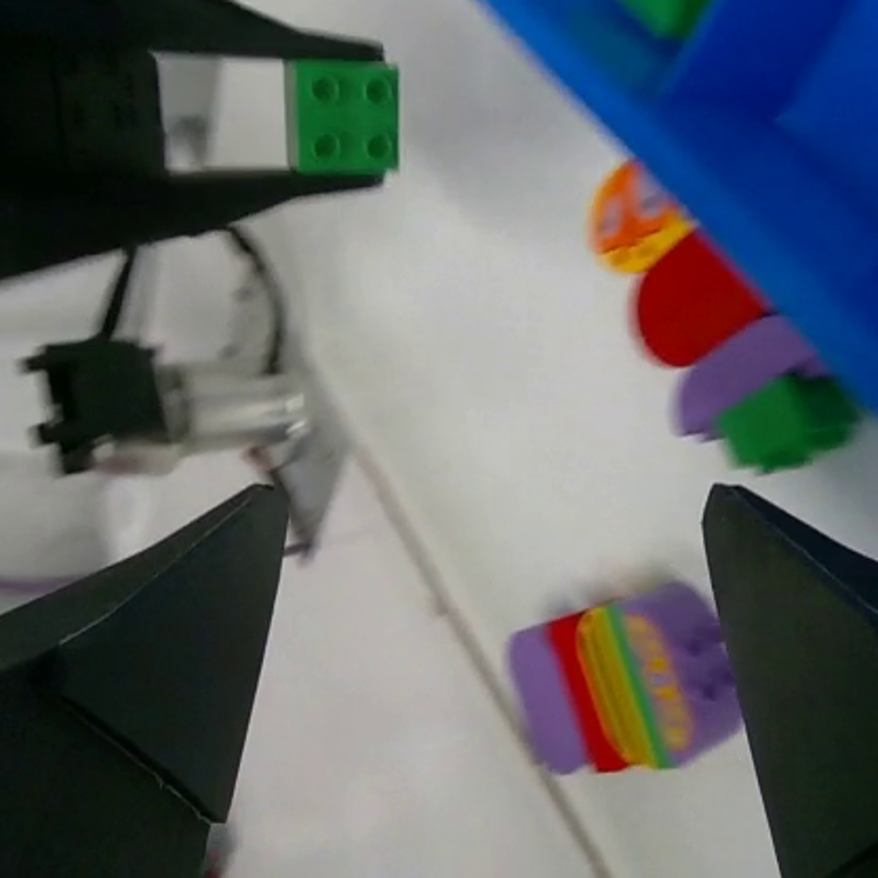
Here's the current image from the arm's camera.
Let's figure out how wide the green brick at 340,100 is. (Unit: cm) 3.2 centimeters
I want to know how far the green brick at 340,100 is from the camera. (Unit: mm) 245 millimeters
